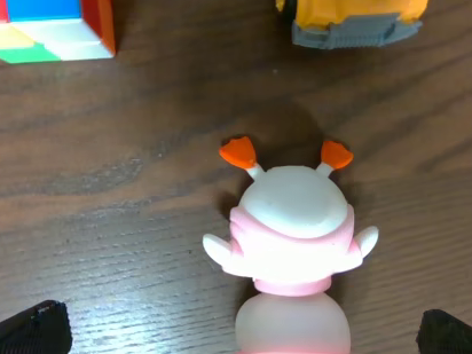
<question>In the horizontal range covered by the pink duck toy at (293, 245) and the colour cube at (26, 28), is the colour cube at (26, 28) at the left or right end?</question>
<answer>Left.</answer>
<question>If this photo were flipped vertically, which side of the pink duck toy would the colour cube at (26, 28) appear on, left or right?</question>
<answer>Left.</answer>
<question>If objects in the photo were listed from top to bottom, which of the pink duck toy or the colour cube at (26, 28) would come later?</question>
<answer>The pink duck toy.</answer>
